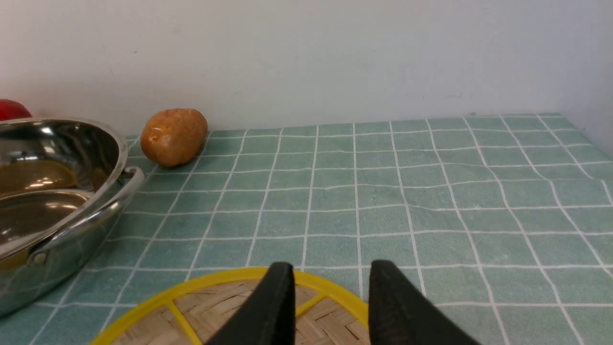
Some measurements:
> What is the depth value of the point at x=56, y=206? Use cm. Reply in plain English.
The distance between the lens and the point at x=56, y=206 is 45.8 cm.
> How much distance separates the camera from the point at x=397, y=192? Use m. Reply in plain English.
The z-distance from the camera to the point at x=397, y=192 is 0.438 m.
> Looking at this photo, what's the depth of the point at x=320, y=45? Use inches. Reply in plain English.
The camera is separated from the point at x=320, y=45 by 20.6 in.
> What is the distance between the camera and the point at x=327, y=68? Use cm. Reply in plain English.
The point at x=327, y=68 has a depth from the camera of 54.0 cm.
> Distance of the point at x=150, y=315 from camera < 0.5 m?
yep
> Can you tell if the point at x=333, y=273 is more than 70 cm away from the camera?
nope
